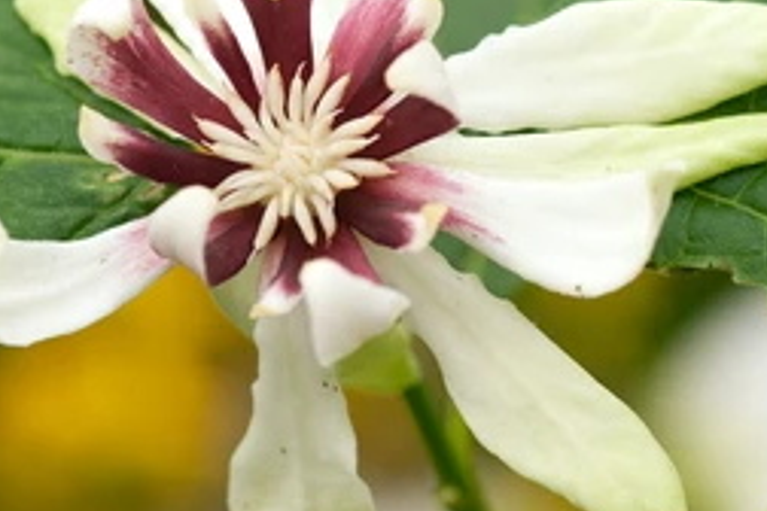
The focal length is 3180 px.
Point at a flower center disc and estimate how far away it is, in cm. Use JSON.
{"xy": [296, 153], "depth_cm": 26.8}
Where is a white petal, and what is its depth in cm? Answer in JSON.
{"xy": [616, 150], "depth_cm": 27.0}
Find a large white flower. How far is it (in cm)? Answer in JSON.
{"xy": [363, 168], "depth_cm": 26.8}
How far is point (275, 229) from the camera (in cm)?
26.8
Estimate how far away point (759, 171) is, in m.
0.28
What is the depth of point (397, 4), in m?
0.28
